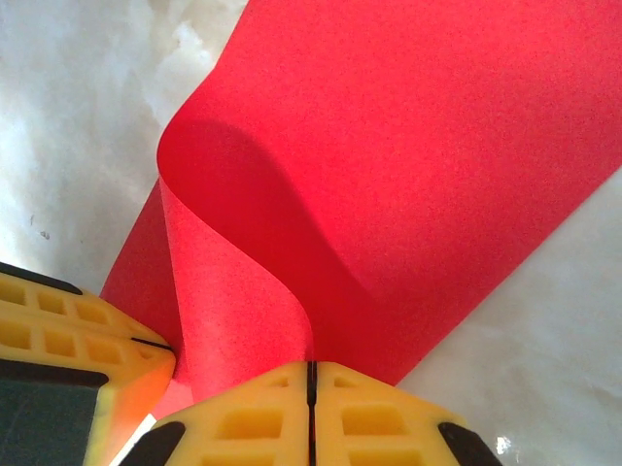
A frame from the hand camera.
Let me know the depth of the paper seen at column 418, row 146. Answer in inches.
3.5 in

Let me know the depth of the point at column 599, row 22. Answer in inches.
2.9 in

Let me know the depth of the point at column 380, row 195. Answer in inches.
3.7 in

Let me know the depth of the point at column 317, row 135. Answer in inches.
3.9 in

